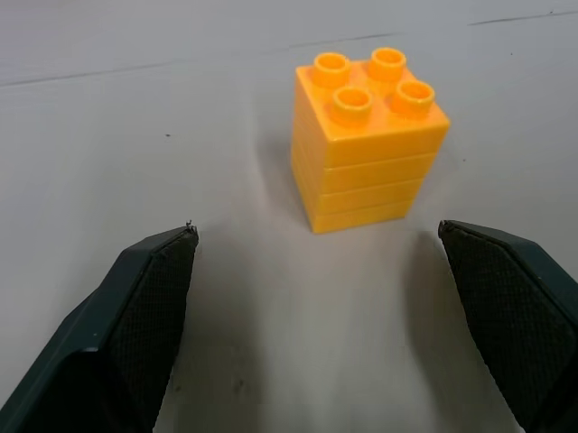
**Give the depth of the point at (428, 327) relative to the camera.**
9.9cm

**How far away does the point at (424, 215) sit from the point where this was shot?**
12.2cm

**The point at (96, 236): less than 8.5cm from camera? Return a boolean.**
False

**What distance separates the point at (145, 408) from the camera?**
6.5cm

**How far from the camera would you say the point at (453, 290) is?**
10.6cm

**The point at (428, 327) to the point at (424, 215), how far?**
4.0cm

**From where this photo was taken, how far away is the point at (276, 379)?**
9.0cm

**Camera distance of the point at (381, 363)?**
9.3cm

